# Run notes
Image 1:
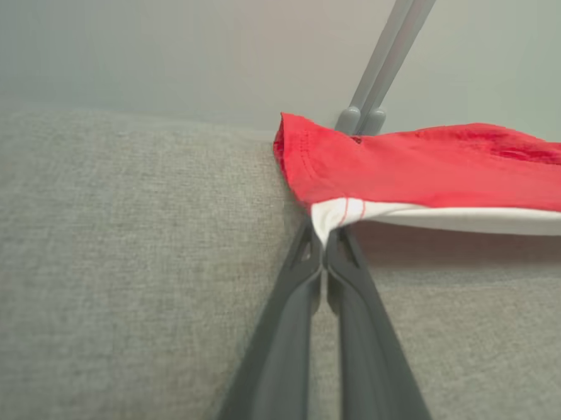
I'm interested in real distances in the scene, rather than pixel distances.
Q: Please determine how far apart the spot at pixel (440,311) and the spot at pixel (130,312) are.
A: 10.2cm.
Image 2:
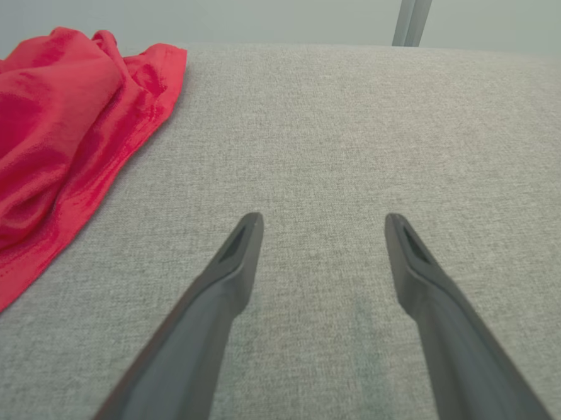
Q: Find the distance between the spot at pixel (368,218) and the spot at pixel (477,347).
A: 9.5cm.
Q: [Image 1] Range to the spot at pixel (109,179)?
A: 11.3cm.
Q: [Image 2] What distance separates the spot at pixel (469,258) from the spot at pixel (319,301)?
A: 7.5cm.
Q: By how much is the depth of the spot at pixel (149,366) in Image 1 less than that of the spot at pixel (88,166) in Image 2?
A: 8.6cm.
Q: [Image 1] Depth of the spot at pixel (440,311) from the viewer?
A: 10.8cm.
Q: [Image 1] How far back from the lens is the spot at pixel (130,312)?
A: 8.5cm.
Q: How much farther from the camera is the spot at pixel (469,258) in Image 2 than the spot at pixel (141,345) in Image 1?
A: 5.5cm.
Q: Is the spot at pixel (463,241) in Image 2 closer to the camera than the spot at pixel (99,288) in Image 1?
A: No.
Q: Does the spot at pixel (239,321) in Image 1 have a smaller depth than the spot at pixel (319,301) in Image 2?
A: Yes.
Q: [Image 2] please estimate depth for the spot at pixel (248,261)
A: 9.0cm.
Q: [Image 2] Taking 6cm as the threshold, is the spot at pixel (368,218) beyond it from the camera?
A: Yes.
